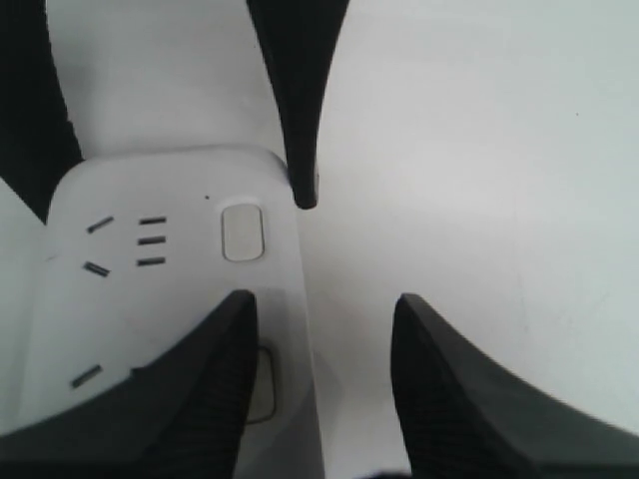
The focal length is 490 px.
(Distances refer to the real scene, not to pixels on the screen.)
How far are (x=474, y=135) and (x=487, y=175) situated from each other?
1.6 centimetres

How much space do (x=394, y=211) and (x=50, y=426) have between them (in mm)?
121

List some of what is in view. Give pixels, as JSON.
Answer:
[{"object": "end switch", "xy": [243, 232]}]

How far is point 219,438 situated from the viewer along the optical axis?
0.281ft

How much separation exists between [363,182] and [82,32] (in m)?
0.125

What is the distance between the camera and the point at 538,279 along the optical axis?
16.0 cm

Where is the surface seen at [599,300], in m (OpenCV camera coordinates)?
(0.089, 0.026, 0.157)

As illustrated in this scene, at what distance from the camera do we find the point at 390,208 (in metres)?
0.164

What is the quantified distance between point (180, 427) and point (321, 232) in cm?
10.2

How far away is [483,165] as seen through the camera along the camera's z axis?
172 millimetres

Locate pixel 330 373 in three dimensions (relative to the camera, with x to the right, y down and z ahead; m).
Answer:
(0.003, 0.045, 0.143)

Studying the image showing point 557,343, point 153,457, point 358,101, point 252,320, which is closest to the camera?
point 153,457

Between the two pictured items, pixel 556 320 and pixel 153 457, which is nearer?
pixel 153 457

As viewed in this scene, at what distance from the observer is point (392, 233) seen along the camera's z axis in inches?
6.32

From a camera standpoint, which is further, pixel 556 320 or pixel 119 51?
pixel 119 51

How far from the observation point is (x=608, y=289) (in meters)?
0.159

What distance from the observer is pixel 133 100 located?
181 mm

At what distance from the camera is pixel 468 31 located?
19.9 cm
